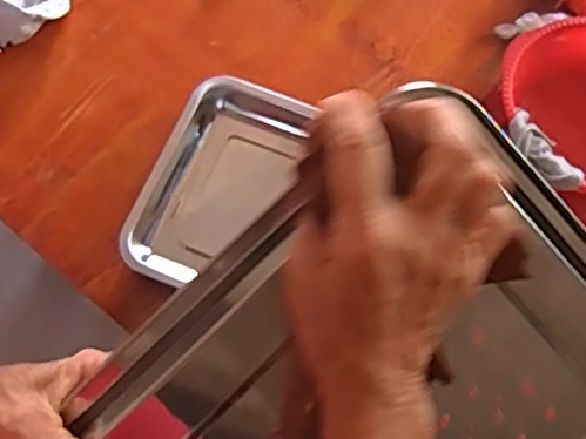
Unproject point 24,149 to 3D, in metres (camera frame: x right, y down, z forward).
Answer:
(-0.326, -0.086, 0.834)

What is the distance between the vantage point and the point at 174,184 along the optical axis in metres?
0.824

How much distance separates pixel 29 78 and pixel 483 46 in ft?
1.962

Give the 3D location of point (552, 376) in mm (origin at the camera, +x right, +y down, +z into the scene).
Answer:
(131, 78, 368)

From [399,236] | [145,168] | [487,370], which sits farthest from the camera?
[145,168]

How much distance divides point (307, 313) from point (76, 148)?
1.997ft

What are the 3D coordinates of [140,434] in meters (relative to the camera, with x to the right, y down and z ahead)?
(-0.126, 0.174, 0.591)

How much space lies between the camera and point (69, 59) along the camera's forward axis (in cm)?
88.8

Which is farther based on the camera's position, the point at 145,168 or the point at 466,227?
the point at 145,168

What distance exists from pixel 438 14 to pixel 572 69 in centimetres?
19.2

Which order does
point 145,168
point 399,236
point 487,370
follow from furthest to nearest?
point 145,168, point 487,370, point 399,236

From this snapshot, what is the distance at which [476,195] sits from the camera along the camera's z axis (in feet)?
0.973

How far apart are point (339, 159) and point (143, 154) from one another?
575mm

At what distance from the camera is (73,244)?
2.627 feet

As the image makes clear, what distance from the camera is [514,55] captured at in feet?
2.780

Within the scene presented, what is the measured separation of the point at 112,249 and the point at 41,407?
472 mm

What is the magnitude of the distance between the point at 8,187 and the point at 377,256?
64.9 centimetres

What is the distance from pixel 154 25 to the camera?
909mm

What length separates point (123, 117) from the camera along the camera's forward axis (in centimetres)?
85.0

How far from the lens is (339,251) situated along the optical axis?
294 mm

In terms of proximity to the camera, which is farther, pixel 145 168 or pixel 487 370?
pixel 145 168

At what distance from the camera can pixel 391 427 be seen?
29.9 centimetres
